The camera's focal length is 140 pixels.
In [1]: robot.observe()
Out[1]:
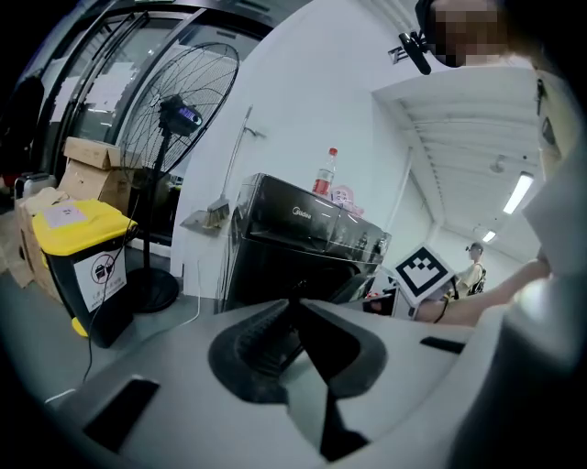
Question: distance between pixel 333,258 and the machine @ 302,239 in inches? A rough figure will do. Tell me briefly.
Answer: About 5 in, straight-line.

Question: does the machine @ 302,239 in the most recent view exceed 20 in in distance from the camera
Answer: No

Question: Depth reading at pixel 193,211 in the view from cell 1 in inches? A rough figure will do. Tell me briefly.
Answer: Maybe 30 in.

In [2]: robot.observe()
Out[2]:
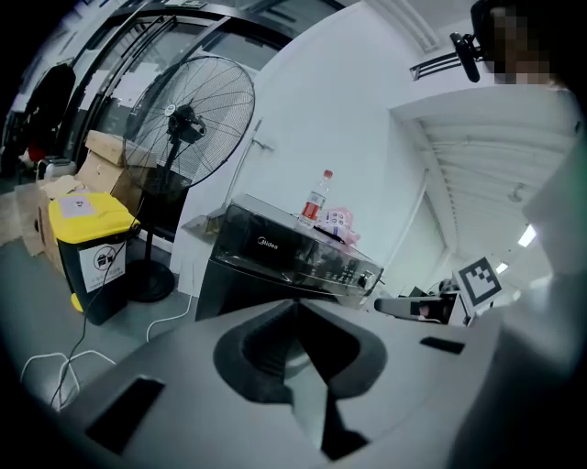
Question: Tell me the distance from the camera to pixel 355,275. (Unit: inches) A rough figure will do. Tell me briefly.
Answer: Somewhere near 16 in.

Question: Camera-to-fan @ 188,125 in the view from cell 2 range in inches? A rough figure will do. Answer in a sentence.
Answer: The fan @ 188,125 in the view from cell 2 sits about 18 in away.

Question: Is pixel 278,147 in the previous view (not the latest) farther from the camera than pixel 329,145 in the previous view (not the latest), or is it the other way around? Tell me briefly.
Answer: Pixel 329,145 in the previous view (not the latest), I'd say.

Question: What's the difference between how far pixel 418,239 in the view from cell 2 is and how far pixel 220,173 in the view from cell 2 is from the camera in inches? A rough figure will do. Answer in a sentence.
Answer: Pixel 418,239 in the view from cell 2 sits 53 in further back.

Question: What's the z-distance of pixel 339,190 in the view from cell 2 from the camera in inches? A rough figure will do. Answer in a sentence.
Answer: The depth is 45 in.

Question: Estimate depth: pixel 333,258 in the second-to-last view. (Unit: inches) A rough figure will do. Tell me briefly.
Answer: Close to 15 in.

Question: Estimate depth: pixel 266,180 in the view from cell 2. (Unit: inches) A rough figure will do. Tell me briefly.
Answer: 36 in or so.

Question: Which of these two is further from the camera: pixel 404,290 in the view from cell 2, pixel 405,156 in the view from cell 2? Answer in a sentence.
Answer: My answer is pixel 404,290 in the view from cell 2.

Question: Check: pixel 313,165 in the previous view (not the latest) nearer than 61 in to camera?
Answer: Yes

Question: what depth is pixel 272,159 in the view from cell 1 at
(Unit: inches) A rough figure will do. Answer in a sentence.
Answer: The depth is 35 in.

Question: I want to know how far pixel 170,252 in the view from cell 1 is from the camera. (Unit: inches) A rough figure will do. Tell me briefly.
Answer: About 38 in from the camera.

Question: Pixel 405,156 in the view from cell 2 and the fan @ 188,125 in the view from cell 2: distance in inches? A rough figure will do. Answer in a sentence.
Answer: It comes to 83 in.

